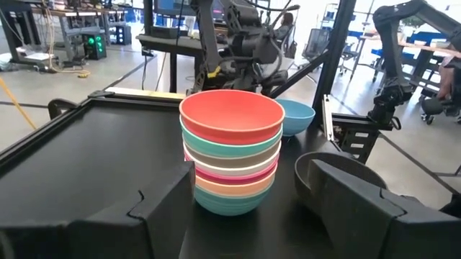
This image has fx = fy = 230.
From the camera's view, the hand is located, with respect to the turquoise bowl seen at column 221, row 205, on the right.
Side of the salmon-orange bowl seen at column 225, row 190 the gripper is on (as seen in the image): right
